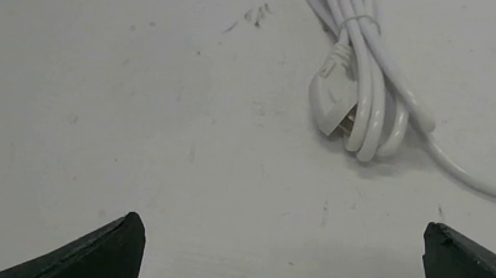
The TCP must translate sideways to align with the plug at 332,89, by 2 centimetres to the right.
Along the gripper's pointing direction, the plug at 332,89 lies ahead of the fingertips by 13 centimetres.
